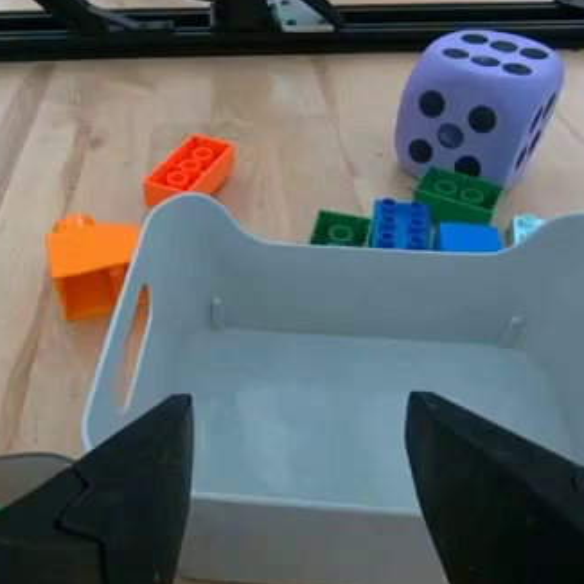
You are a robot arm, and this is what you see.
[request] Taking min over x of the image's centre point and the purple die at (484, 85), which would be picked, the centre or the object?
[A] the centre
[B] the object
[reply] [A] the centre
[request] Would a leftward sideways sweep of the gripper, in the camera's view, be the direction that could clip the purple die at (484, 85)?
[A] no
[B] yes
[reply] [A] no
